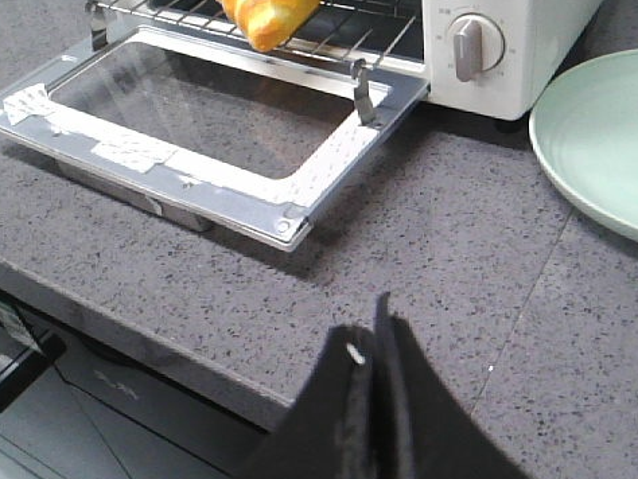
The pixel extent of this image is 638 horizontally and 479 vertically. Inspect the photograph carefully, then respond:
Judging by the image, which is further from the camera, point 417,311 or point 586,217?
point 586,217

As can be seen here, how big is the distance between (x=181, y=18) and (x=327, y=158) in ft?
0.75

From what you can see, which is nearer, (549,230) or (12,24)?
(549,230)

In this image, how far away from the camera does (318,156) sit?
1.284 feet

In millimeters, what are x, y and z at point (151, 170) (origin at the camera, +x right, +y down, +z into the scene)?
(-101, -42, 406)

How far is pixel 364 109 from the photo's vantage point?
0.40 metres

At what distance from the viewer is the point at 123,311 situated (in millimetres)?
376

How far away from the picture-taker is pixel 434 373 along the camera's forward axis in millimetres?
94

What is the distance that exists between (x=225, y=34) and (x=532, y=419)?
0.36 metres

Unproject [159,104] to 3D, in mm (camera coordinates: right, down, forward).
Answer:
(-124, -106, 522)

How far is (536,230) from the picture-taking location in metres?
0.38

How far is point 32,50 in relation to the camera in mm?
612

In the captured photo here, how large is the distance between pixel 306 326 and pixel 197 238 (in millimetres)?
100

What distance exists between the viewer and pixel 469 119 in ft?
1.50

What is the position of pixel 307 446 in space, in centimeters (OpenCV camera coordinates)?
(-0.1, 2.4, 7.9)

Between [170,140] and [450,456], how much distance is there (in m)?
0.44

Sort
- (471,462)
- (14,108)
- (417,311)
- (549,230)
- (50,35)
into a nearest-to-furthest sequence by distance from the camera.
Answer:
1. (471,462)
2. (417,311)
3. (549,230)
4. (14,108)
5. (50,35)

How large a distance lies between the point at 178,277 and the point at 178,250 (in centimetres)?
2.2

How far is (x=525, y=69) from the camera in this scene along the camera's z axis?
37.8cm

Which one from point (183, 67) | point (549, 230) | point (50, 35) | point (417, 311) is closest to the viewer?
point (417, 311)

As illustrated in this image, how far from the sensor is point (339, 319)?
13.78 inches

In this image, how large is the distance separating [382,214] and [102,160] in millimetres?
176

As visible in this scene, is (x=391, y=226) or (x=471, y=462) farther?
(x=391, y=226)
